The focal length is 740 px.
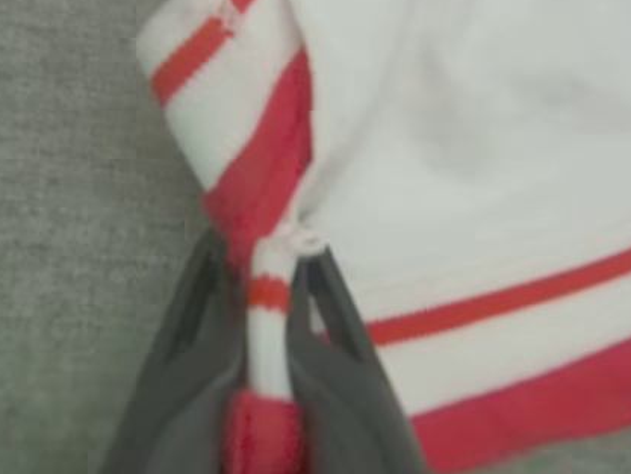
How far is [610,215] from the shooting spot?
12.4 cm

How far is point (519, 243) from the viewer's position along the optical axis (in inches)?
4.72

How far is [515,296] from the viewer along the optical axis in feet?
0.39

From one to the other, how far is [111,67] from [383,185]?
1.86 inches

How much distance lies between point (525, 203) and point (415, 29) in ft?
0.11

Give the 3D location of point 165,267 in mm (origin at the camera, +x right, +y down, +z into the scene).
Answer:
(-22, 4, 108)

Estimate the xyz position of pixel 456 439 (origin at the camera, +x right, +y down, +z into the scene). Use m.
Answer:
(0.021, 0.030, 0.112)

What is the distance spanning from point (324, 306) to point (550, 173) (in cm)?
5.3

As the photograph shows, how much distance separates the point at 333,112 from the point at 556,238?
0.140 ft

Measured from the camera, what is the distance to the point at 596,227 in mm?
124

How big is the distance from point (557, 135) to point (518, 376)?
40 millimetres

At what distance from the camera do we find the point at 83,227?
10.7cm

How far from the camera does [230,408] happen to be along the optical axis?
0.07 m

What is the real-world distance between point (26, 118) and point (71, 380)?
0.04m

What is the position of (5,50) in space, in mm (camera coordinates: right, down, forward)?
(-49, -29, 112)

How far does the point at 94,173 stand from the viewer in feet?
0.36

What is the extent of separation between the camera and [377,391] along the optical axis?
0.08m

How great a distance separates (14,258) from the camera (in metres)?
0.10
